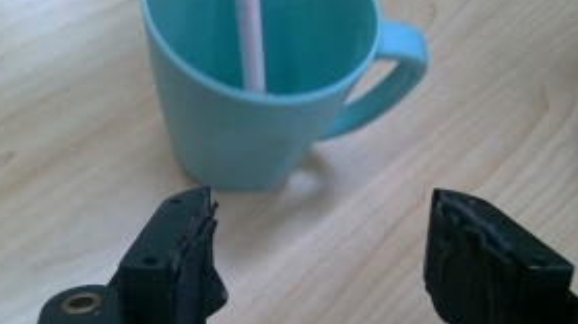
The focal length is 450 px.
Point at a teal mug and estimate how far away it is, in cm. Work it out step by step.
Position in the image: (244, 135)
Edge pixels: (155, 80), (418, 80)
Apparent size = 418 - 155 = 263 px
Actual size ≈ 11.1 cm
Depth = focal length · actual size / apparent size = 450 · 11.1 / 263 = 19.0 cm
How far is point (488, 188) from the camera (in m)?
0.276
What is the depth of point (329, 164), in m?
0.260
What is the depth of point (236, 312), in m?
0.219
